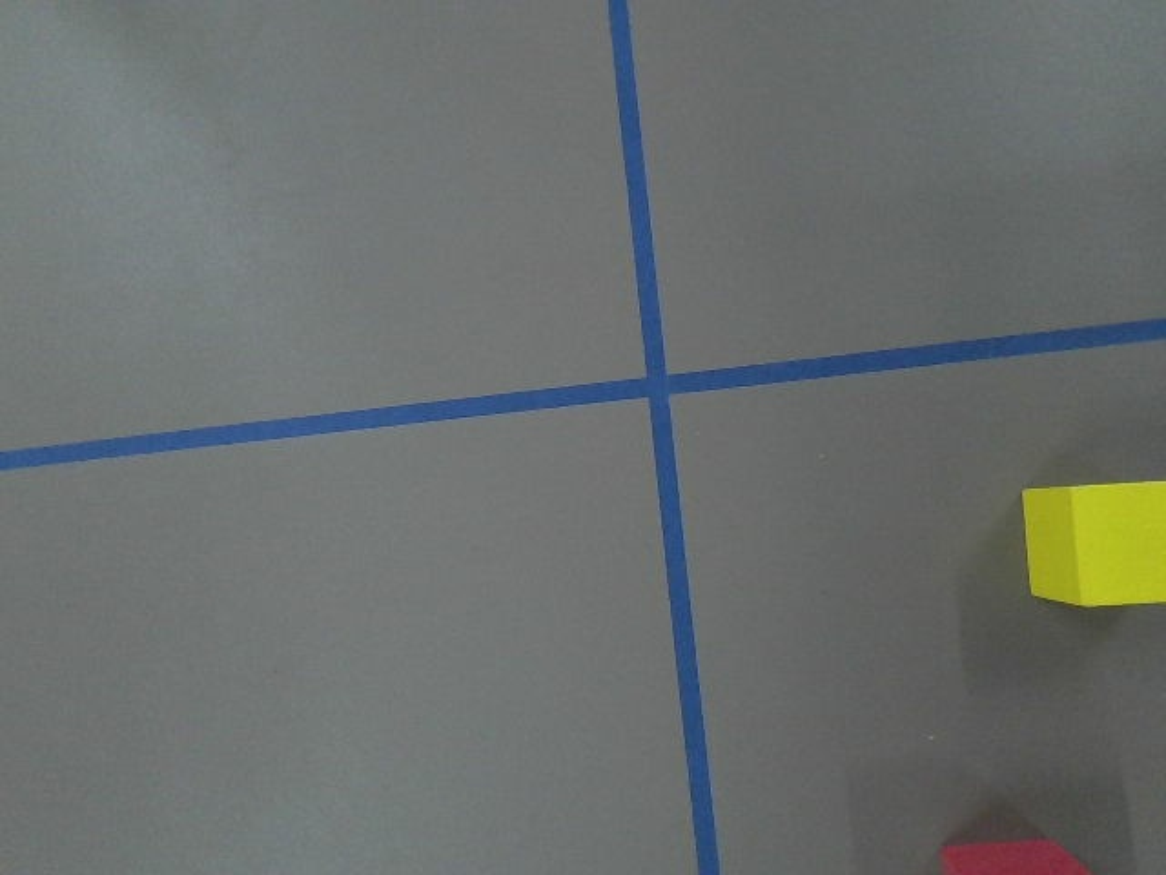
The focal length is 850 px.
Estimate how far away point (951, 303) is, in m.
0.41
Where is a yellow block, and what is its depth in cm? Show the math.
Location: (1095, 538)
Edge pixels: (1093, 485), (1100, 603)
Span in the image = √((1100 − 1093)² + (603 − 485)²) = 118 px
Real span ≈ 4.8 cm
Depth = focal length × real span / span in the image = 850 × 4.8 / 118 = 34.6 cm
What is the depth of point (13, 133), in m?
0.46
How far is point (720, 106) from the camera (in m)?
0.42
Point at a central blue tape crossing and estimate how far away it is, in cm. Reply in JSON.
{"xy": [682, 669], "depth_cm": 40.8}
